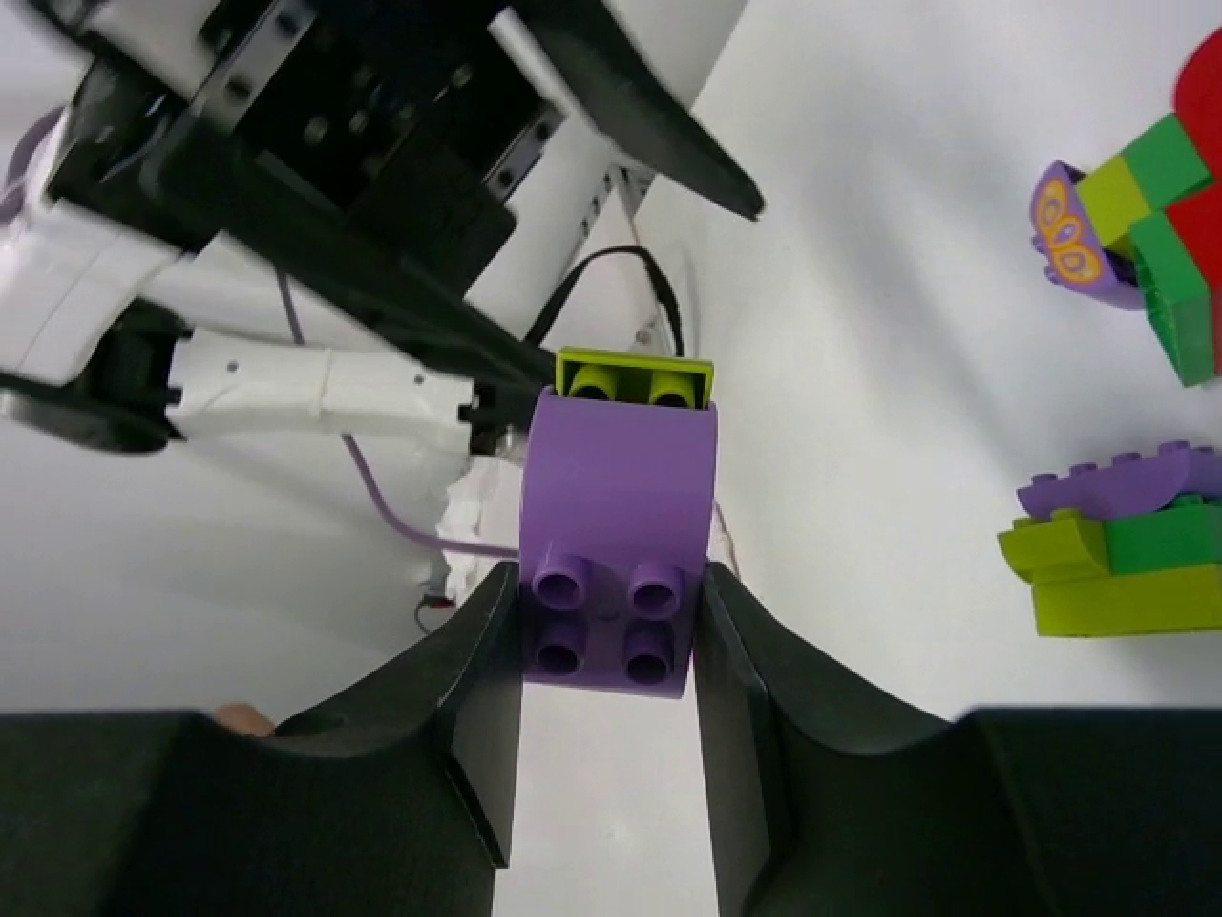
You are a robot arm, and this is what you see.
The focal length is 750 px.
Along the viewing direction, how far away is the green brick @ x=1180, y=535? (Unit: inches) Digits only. 9.6
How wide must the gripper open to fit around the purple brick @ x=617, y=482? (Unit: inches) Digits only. 1.2
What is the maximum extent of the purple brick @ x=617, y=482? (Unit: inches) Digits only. 2.0
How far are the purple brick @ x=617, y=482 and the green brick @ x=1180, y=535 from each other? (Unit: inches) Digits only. 8.6
